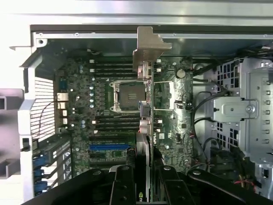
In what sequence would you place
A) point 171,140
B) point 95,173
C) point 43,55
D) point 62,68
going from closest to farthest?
point 95,173 → point 43,55 → point 62,68 → point 171,140

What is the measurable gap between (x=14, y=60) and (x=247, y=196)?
1.601 feet

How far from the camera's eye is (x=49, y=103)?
0.326 meters

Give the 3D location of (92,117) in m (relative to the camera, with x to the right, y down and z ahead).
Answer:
(-0.100, 0.029, 0.387)

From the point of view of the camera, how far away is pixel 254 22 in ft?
1.354

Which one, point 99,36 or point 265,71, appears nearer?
point 99,36

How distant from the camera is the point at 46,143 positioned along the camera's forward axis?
30.8 centimetres

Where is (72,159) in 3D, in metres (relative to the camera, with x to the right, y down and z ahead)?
(-0.148, 0.127, 0.390)

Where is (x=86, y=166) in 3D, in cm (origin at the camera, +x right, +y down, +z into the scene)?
(-11.8, 14.5, 39.2)

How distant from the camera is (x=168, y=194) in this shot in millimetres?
76

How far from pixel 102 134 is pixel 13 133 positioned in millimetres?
215

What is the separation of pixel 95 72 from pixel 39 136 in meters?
0.170

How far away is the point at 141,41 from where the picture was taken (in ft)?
0.384

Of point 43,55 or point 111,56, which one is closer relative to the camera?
point 43,55

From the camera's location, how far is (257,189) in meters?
0.326

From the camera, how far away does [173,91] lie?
0.344 m

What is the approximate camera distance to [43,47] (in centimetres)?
24.1

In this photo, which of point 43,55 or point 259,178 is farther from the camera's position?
point 259,178

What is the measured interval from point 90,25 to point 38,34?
7.3cm

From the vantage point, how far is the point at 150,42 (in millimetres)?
117

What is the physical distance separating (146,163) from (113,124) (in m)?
0.265

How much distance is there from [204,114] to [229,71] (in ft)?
0.367

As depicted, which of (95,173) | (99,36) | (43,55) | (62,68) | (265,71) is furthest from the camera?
(62,68)
